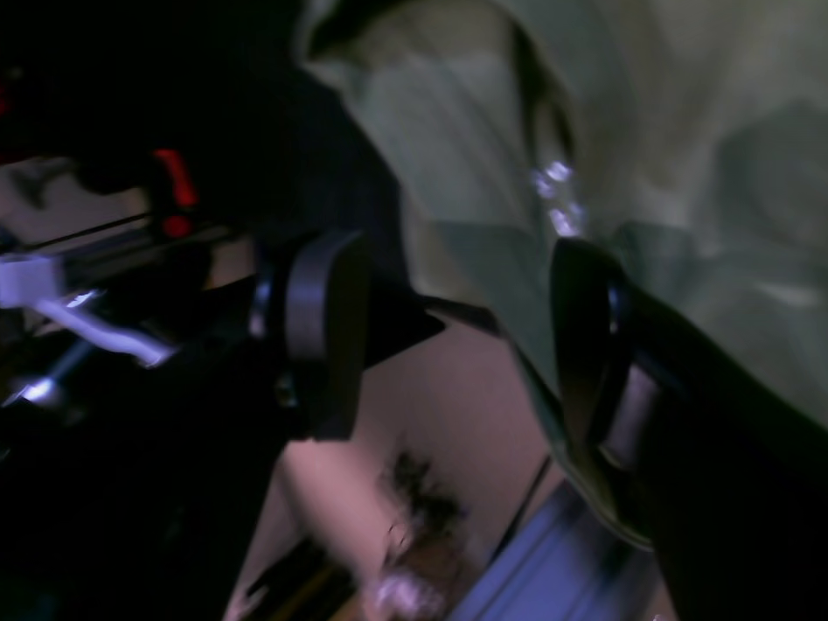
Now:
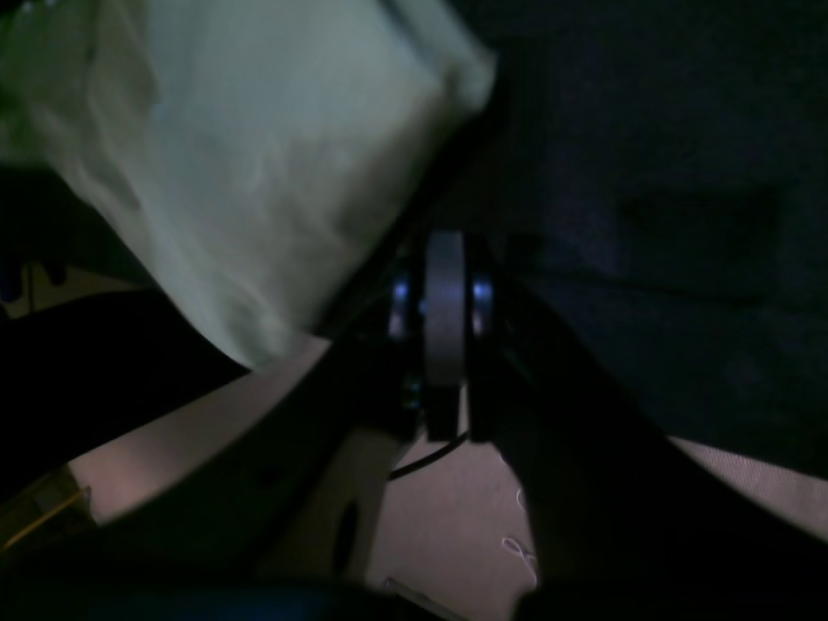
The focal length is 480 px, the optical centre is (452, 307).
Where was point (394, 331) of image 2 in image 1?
on the gripper
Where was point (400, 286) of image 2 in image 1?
on the gripper
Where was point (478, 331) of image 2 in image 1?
on the gripper
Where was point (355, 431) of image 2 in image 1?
on the gripper
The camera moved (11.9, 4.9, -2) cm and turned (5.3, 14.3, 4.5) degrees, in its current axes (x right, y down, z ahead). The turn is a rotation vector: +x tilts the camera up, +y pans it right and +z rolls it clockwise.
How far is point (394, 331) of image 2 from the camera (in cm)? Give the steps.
Match in image 1: it moves with the camera, so can't triangulate
Depth by eye ≈ 8.1 cm
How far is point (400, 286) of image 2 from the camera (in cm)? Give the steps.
Match in image 1: it moves with the camera, so can't triangulate
Depth by eye ≈ 8.5 cm
